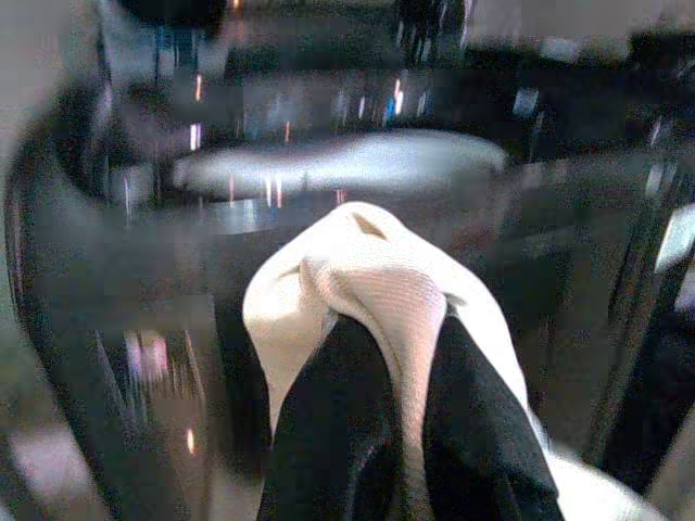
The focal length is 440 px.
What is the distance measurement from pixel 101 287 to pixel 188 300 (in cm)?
3.7

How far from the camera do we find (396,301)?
2.84 inches

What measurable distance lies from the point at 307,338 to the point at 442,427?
0.147 ft

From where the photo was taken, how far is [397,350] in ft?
0.23

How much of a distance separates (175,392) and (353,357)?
0.19 m

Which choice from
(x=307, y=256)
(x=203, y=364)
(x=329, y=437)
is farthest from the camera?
(x=203, y=364)

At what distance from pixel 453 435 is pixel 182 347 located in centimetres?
18.6

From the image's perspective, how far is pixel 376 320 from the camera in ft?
0.24

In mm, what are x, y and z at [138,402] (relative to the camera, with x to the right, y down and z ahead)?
(-109, 72, 224)

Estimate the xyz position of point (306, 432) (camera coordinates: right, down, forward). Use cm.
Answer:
(-0.6, 2.4, 6.2)

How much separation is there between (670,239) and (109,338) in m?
0.42

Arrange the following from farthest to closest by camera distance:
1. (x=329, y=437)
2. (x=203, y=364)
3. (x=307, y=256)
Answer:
(x=203, y=364) > (x=307, y=256) > (x=329, y=437)

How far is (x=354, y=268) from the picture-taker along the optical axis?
77 mm

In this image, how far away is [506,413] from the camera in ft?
0.20

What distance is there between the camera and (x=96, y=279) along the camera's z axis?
0.641ft

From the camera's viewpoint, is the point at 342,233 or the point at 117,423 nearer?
the point at 342,233

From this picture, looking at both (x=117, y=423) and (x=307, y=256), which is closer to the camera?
(x=307, y=256)

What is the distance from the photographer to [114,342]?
207 mm

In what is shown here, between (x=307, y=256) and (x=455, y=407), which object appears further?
(x=307, y=256)

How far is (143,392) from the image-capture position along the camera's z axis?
0.730 ft

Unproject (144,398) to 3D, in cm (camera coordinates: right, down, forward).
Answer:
(-10.6, 7.1, 22.4)

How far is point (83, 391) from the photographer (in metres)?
0.21
